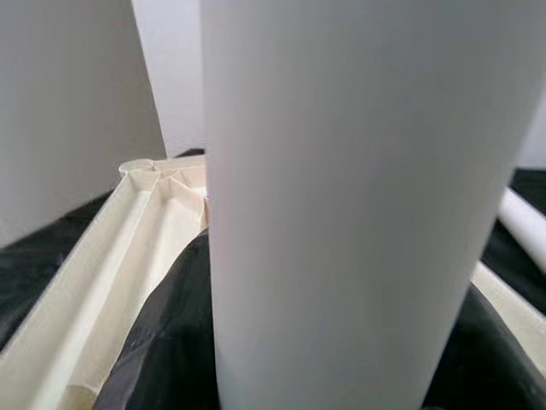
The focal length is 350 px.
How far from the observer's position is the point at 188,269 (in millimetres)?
68

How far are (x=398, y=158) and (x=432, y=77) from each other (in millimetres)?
11

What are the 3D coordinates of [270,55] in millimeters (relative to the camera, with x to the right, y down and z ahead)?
(0, -18, 44)

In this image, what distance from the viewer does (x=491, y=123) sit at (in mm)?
46

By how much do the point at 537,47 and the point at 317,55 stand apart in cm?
2.8

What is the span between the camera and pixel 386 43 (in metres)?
0.041

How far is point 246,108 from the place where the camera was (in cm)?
4.7

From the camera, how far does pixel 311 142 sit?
0.150 ft

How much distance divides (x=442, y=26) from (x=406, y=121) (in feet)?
0.038

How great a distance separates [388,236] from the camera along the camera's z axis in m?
0.050

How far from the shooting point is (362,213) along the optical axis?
4.9cm

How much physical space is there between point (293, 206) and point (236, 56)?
0.071 feet

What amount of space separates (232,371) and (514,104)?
0.191 feet

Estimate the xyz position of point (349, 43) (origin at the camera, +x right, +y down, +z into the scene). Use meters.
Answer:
(0.009, -0.019, 0.041)

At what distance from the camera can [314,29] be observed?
0.041 meters

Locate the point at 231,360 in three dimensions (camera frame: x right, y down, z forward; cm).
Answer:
(-0.7, 2.6, 5.7)

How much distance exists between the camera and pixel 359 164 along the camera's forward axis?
4.6cm
